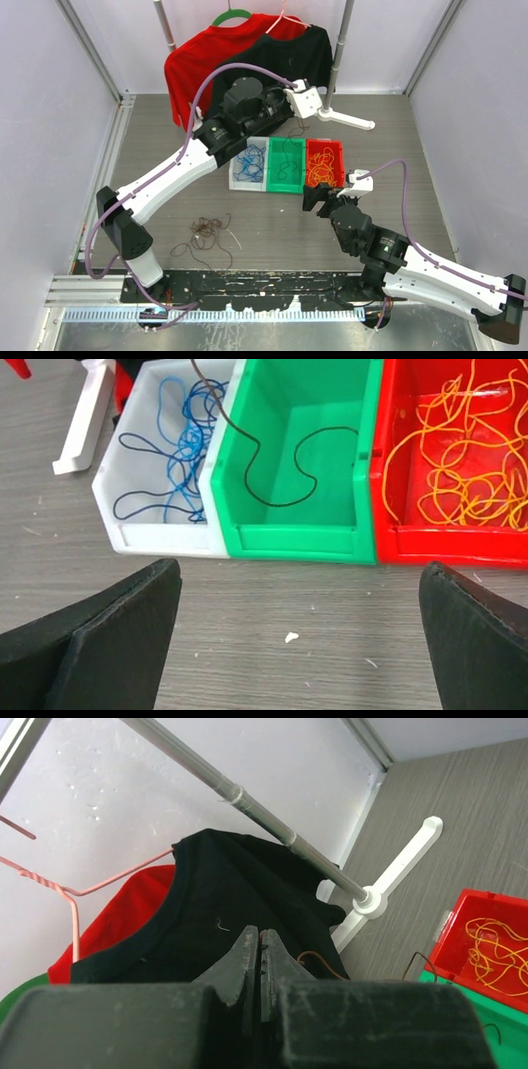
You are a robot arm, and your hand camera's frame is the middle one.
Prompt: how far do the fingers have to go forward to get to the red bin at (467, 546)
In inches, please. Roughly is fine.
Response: Around 4 inches forward.

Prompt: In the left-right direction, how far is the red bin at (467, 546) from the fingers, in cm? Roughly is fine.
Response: Approximately 11 centimeters right.

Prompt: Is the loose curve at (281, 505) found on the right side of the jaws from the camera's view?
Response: Nope

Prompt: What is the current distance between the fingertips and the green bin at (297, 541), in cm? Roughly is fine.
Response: I estimate 19 centimeters.

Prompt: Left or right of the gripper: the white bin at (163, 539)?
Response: Left for the white bin at (163, 539).

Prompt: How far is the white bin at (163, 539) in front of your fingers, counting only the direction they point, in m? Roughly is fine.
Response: Still 0.15 meters.

